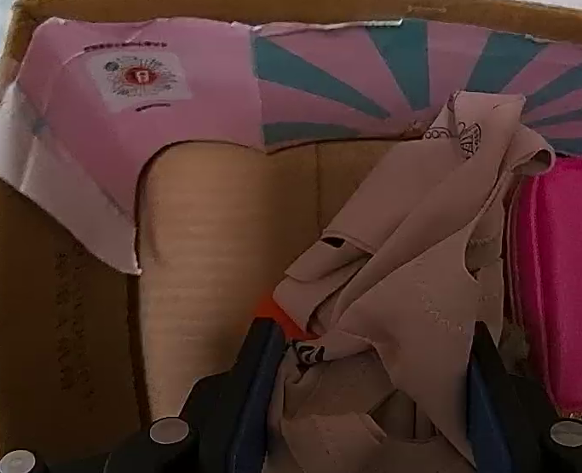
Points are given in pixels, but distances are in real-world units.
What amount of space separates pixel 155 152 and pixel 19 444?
0.130 metres

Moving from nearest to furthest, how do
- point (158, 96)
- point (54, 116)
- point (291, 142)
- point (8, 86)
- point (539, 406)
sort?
1. point (539, 406)
2. point (8, 86)
3. point (54, 116)
4. point (158, 96)
5. point (291, 142)

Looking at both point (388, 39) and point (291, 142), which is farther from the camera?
point (291, 142)

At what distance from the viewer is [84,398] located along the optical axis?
151 mm

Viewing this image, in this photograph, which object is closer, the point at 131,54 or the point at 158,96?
the point at 131,54

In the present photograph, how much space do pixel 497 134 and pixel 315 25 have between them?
2.19 inches

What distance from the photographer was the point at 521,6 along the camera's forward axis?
0.120 meters

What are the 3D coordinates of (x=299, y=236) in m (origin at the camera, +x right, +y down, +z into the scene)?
(0.003, 0.000, 0.210)

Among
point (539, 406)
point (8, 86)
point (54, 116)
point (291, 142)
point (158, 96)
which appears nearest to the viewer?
point (539, 406)

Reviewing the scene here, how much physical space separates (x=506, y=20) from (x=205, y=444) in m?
0.125

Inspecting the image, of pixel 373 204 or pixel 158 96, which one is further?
pixel 158 96

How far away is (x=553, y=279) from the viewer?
0.563ft

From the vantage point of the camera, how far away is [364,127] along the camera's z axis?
195mm

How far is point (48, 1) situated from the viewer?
0.118 metres

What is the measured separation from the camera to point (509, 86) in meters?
0.158

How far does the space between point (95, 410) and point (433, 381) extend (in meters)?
0.111

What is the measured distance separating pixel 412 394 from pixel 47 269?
103 mm

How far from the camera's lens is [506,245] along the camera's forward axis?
18.2cm

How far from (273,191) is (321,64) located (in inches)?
2.84

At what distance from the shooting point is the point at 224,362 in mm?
204

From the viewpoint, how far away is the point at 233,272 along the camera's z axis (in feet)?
0.681

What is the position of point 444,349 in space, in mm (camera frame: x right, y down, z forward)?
(33, 25, 109)

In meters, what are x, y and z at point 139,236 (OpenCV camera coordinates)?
(-0.062, 0.000, 0.209)
